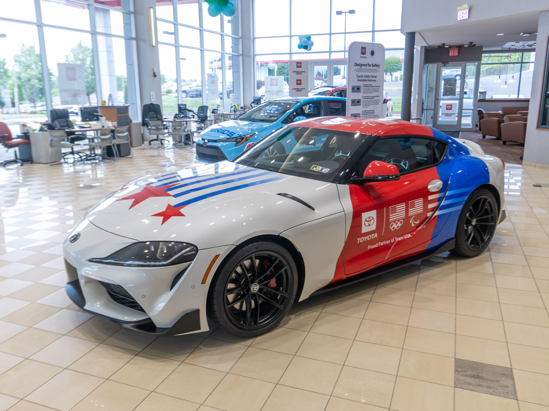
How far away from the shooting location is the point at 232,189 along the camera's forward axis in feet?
9.49

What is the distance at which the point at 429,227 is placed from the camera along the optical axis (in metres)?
3.49

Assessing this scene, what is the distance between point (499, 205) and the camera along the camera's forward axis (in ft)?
13.4

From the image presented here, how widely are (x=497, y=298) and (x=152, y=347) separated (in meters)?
2.54

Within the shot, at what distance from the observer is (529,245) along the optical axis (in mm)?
4479

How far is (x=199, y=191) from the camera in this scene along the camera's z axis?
2872mm

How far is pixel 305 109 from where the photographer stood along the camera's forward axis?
27.4 feet

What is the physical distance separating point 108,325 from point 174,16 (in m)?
16.4

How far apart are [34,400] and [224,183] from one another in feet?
5.43

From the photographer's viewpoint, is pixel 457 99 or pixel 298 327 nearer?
pixel 298 327

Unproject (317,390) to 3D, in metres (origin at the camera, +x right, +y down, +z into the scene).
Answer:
(0.22, 0.97, 2.28)

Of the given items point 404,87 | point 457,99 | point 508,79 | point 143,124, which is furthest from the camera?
point 508,79

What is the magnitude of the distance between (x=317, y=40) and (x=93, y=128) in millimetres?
14400

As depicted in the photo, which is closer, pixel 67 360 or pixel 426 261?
pixel 67 360

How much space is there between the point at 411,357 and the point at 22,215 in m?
5.26

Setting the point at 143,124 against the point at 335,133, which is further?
the point at 143,124

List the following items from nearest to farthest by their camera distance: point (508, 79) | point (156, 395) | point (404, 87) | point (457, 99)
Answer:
point (156, 395)
point (404, 87)
point (457, 99)
point (508, 79)

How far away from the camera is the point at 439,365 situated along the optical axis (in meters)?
2.49

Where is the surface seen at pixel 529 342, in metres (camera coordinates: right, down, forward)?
(1.60, 0.86, 2.73)

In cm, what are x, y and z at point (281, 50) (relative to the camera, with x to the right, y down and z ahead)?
(36, -782, 2201)

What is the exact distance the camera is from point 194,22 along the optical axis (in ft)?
59.9

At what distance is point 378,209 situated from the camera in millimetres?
3073

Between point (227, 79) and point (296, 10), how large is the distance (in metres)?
4.90
